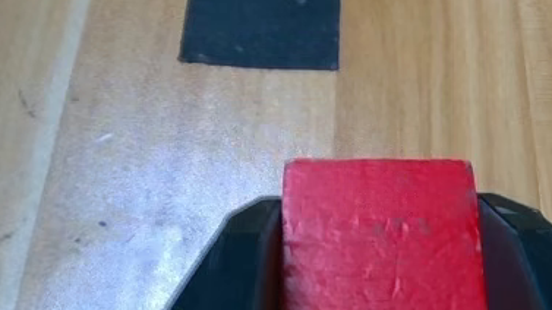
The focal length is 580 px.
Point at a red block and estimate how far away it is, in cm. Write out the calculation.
Location: (381, 234)
Opposite edges: (284, 263), (480, 263)
Apparent size = 480 - 284 = 196 px
True size ~ 3.9 cm
Depth = focal length * true size / apparent size = 580 * 3.9 / 196 = 11.5 cm
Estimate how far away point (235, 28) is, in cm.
18.7
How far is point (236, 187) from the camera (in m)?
0.165
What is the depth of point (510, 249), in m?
0.101
